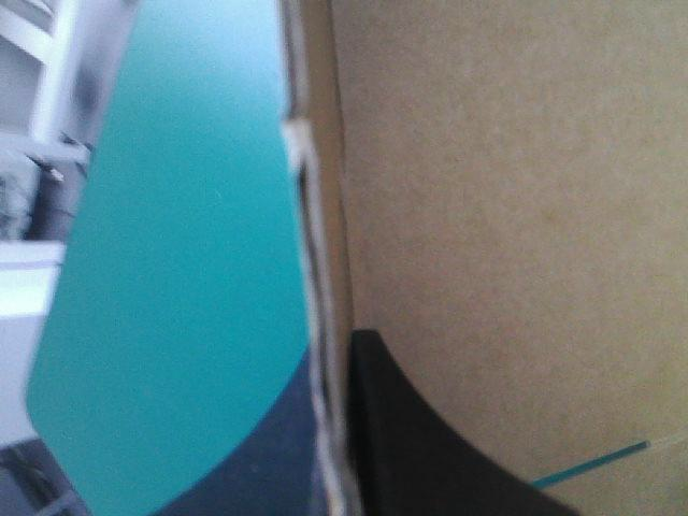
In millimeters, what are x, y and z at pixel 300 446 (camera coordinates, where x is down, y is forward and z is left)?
(30, 73, 5)

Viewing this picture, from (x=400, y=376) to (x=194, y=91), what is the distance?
39.2 cm

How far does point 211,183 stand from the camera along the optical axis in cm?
42.6

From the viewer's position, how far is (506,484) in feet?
0.206

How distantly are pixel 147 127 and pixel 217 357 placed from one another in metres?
0.209

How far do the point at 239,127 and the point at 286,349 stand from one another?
0.172 meters

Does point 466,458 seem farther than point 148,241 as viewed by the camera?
No

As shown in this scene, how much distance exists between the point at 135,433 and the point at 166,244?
0.175m

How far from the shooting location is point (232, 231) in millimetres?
413

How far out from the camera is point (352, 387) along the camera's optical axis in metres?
0.105

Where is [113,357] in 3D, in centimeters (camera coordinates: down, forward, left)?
(11.7, 49.9, 21.1)

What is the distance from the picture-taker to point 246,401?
1.336 ft

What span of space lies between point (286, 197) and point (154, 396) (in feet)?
0.740

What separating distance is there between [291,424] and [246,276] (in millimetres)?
332

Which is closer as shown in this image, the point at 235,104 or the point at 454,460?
the point at 454,460

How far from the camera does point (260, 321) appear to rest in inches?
15.69

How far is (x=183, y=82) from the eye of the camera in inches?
17.36

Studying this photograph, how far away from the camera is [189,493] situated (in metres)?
0.063

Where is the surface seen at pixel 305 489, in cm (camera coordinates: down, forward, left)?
(3.0, 6.3, 0.4)

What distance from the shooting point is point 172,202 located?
451mm

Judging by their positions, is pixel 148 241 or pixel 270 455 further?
pixel 148 241
